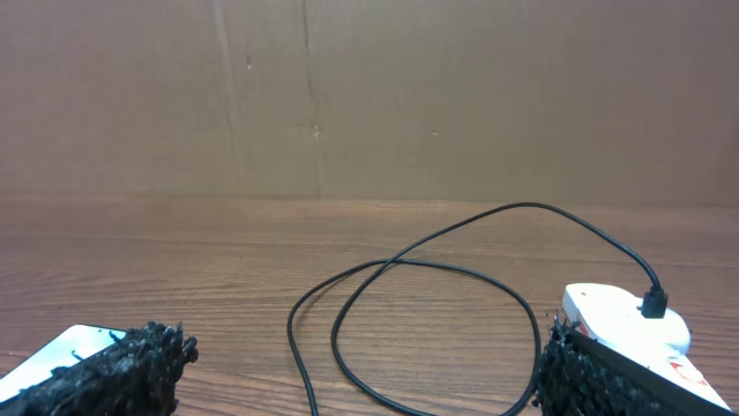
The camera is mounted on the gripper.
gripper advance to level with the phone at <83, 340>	19.5 cm
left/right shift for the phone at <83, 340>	27.1 cm left
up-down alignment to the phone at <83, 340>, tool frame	19.2 cm down
